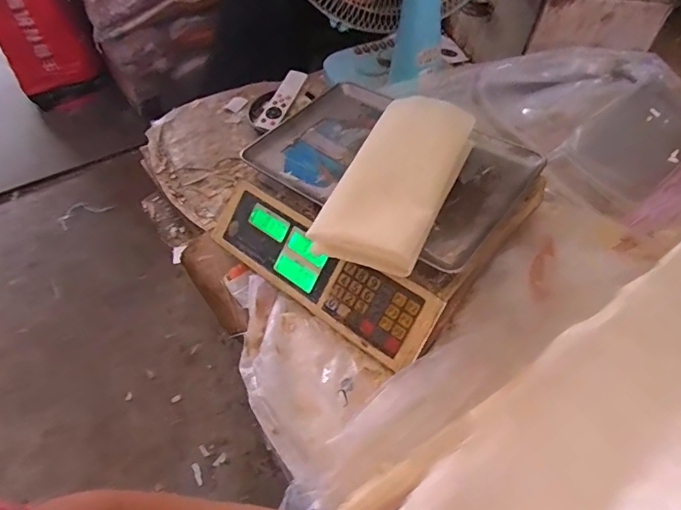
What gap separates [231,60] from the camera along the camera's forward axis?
1.384 metres

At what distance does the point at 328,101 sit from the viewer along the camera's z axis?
68.6cm

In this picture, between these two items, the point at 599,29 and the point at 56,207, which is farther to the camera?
the point at 56,207

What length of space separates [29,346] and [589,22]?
1.383 meters

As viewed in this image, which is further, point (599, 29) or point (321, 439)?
point (599, 29)

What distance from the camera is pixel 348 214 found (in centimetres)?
48.6

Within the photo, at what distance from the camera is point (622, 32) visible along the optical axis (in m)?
0.814

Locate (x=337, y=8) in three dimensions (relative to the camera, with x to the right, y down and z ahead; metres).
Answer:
(-0.006, -0.431, 0.803)

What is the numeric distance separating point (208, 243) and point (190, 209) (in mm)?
113

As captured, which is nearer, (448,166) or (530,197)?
(448,166)

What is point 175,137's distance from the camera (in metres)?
0.844

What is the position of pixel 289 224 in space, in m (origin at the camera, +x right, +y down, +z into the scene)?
(-0.066, -0.039, 0.599)

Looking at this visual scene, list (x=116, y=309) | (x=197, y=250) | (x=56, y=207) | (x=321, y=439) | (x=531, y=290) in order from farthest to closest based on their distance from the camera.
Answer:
(x=56, y=207), (x=116, y=309), (x=197, y=250), (x=531, y=290), (x=321, y=439)

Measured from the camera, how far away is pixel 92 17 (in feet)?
4.554

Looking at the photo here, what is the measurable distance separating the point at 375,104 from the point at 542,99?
0.316 meters

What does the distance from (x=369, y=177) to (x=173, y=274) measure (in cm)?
90.8

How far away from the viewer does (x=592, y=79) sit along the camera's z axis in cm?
87.4

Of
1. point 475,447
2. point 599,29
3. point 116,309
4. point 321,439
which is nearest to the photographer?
point 475,447

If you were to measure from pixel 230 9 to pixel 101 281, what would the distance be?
83.2cm

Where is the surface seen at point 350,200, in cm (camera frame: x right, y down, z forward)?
(1.0, -5.8, 49.3)

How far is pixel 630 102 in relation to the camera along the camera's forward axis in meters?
0.785

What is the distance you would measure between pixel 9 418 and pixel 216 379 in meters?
0.439

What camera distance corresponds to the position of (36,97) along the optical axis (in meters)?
1.669
